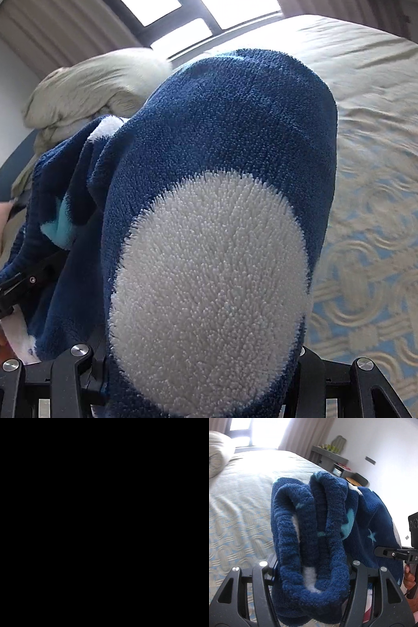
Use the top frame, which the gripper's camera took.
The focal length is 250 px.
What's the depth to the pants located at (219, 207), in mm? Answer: Roughly 64 millimetres.
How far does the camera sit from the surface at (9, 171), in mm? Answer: Approximately 1095 millimetres.
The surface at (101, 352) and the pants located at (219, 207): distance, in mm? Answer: Just about 64 millimetres.
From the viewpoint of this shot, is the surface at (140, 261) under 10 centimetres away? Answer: yes
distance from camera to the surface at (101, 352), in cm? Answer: 7.0 centimetres, roughly.
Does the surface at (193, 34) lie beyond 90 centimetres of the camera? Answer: yes
